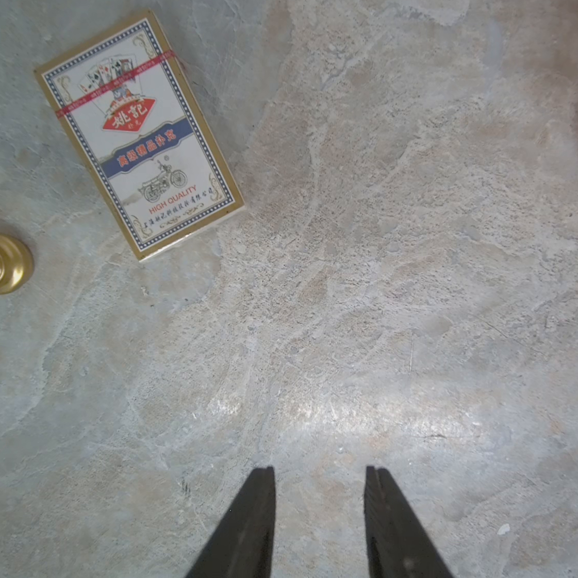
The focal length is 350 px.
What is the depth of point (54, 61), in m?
0.148
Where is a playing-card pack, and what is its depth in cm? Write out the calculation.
Pixel: (138, 134)
Edges: (91, 165), (196, 108)
Apparent size = sqrt((196 - 91)^2 + (165 - 108)^2) = 119 px
Actual size ≈ 5.3 cm
Depth = focal length * actual size / apparent size = 350 * 5.3 / 119 = 15.6 cm
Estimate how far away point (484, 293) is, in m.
0.198
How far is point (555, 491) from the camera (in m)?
0.224
